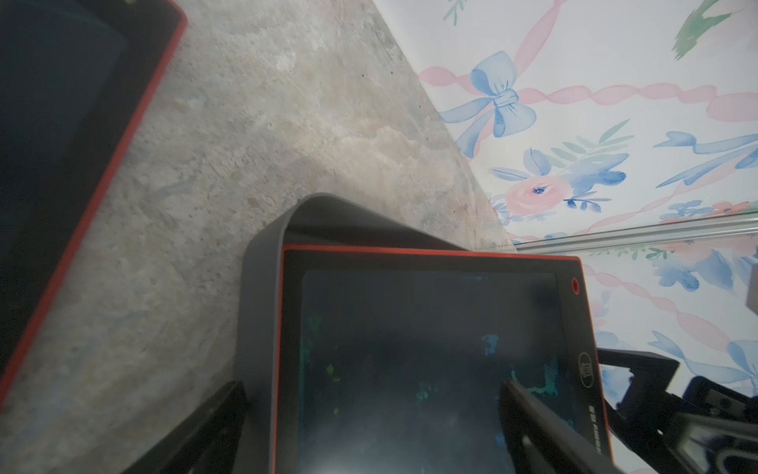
Q: Is the x-value of the red strip at (x=109, y=176) larger than that of the tablet at (x=406, y=331) in the image?
[A] yes [B] no
A: [B]
Q: Which direction, left or right in the image, do you nudge the red strip at (x=109, y=176) to move it nearer the tablet at (x=406, y=331)?
[A] right [B] left
A: [A]
